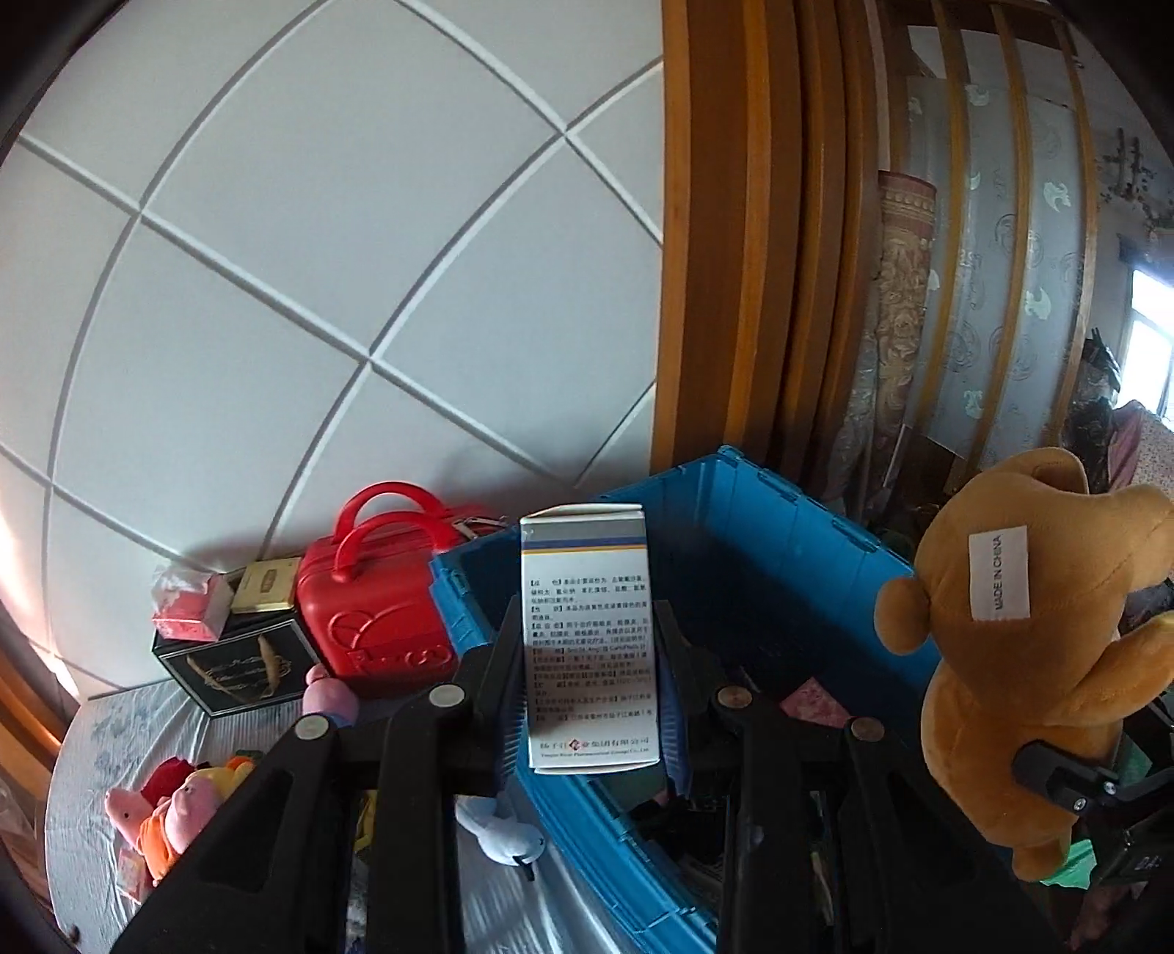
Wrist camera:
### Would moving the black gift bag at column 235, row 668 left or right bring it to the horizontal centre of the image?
right

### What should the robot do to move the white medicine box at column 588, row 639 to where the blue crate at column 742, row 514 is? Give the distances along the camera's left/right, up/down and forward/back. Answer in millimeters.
210 right, 10 up, 486 forward

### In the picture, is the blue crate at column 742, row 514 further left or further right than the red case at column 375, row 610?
right

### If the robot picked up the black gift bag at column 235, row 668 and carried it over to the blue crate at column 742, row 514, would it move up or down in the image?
up

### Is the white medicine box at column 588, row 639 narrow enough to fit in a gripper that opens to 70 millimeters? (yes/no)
yes

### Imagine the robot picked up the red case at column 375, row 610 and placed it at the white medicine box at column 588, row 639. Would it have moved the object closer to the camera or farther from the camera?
closer

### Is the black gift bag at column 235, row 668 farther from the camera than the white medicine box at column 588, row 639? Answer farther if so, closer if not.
farther

